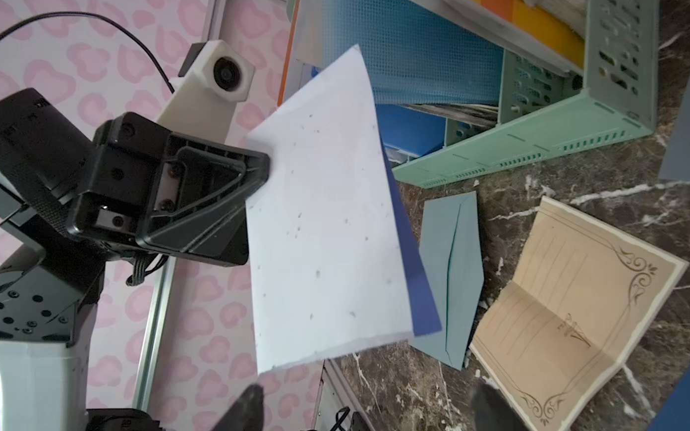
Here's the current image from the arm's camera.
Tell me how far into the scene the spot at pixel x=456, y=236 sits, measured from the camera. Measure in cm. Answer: 46.5 cm from the camera.
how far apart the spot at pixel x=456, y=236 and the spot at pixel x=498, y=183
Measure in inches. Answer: That's roughly 3.7 in.
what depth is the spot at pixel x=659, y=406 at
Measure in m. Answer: 0.230 m or so.
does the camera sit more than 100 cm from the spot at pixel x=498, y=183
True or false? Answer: False.
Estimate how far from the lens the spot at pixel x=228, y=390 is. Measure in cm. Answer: Looks like 79.3 cm.
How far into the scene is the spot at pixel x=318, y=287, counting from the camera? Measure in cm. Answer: Maybe 14.3 cm.
